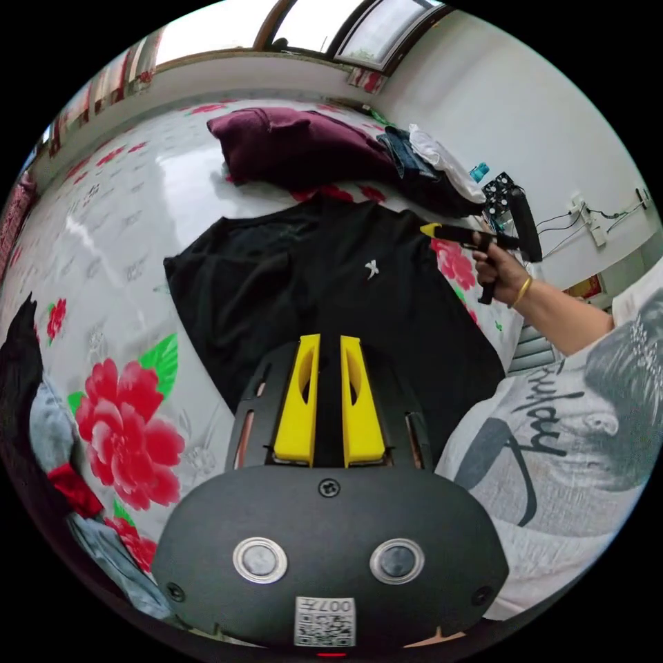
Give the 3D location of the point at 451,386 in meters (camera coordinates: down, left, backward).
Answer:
(0.104, -0.256, -0.369)

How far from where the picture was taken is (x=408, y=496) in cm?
4.3

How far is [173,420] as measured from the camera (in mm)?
195

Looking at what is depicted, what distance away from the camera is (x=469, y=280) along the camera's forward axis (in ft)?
1.762

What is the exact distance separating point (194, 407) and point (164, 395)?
0.160 ft

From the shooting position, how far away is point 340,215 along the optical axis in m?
0.395

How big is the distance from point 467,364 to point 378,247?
0.349 metres

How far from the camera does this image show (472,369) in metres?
0.410

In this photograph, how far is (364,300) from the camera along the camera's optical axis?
351 mm

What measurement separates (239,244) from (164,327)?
189mm

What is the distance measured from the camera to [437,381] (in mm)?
360

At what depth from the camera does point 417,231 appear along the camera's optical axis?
1.521 ft

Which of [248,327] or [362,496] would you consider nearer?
[362,496]

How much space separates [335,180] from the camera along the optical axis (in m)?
0.442

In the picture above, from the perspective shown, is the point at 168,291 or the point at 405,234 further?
the point at 405,234

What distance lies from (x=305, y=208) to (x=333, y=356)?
0.334m

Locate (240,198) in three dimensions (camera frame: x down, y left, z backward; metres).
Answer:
(-0.307, 0.204, -0.334)

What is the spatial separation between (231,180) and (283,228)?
22.7 cm

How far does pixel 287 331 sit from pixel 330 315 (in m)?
0.077

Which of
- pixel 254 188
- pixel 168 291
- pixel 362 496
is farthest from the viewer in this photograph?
pixel 254 188

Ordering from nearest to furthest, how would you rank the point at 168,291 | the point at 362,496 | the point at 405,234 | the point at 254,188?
the point at 362,496, the point at 168,291, the point at 254,188, the point at 405,234

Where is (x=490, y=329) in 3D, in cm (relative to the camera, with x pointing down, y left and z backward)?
(-2.9, -50.8, -50.6)

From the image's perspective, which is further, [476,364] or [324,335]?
[476,364]
